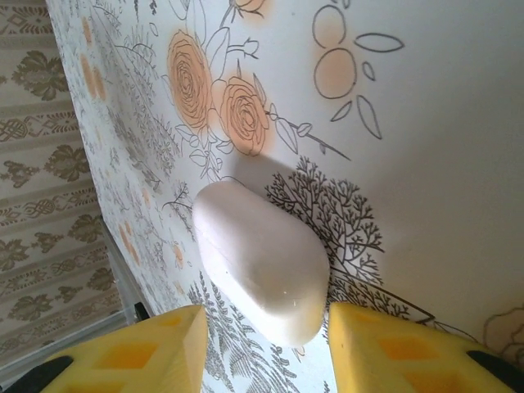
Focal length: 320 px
viewer distance to the white case near 258,262 = 8.9cm
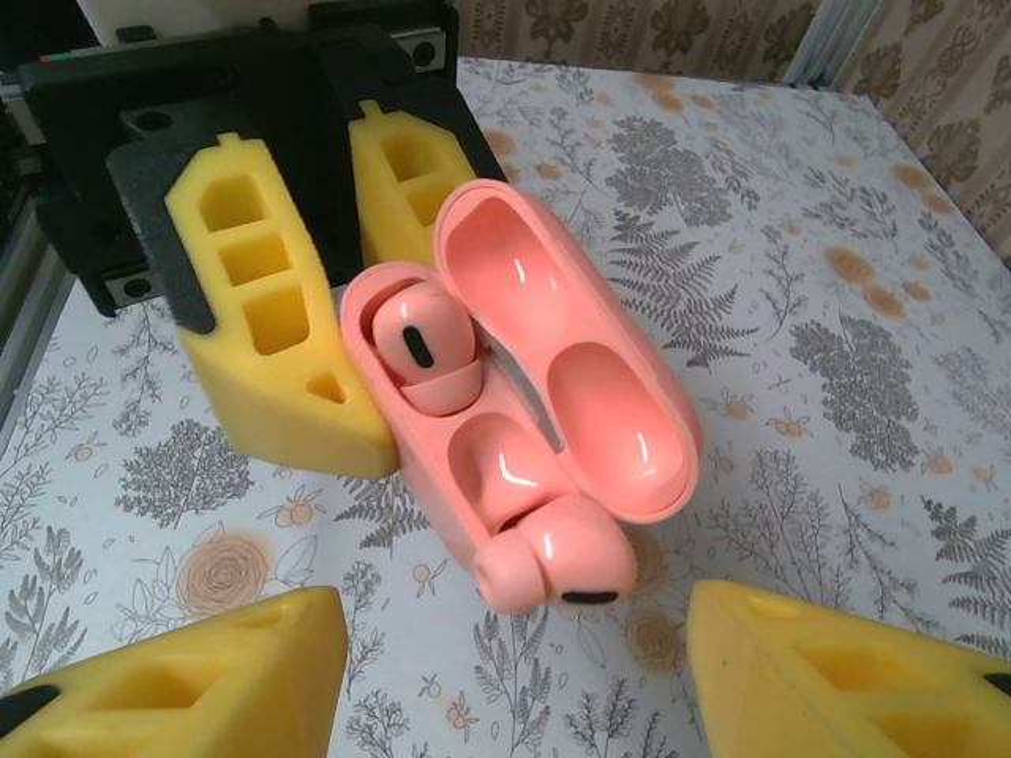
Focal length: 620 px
viewer distance to the lid near 608,356 = 9.2cm
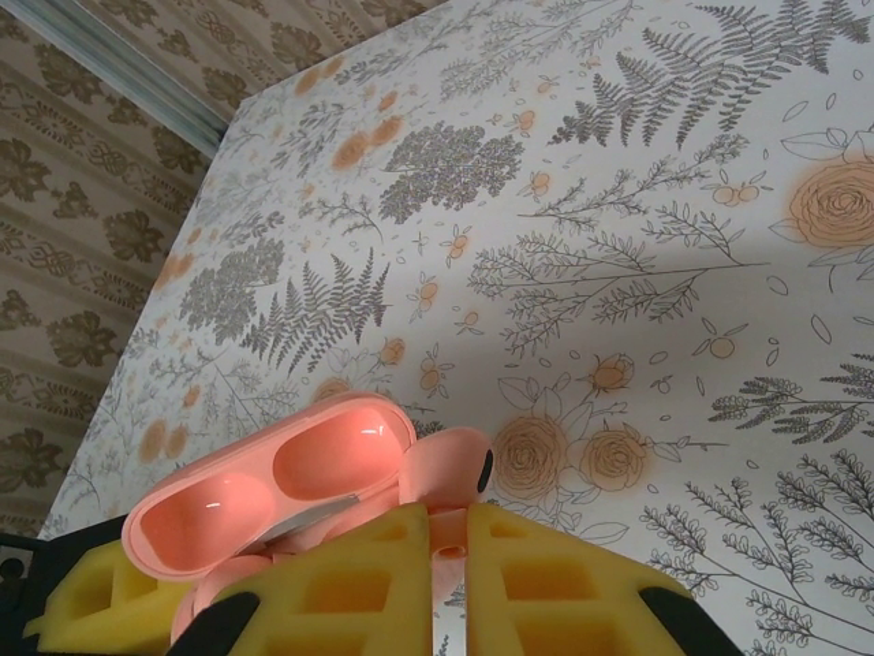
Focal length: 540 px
viewer distance to the open lid near 273,485 = 10.6cm
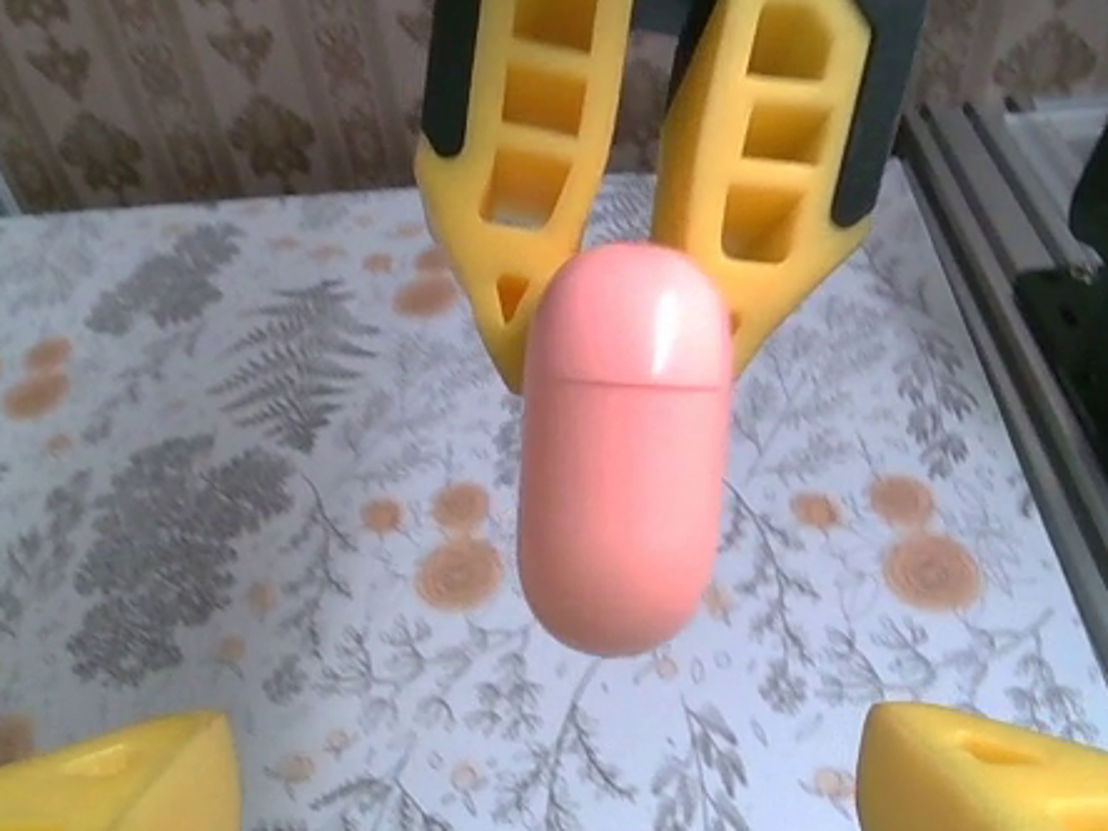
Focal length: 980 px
viewer distance to the charging case near 627,450 = 9.3cm
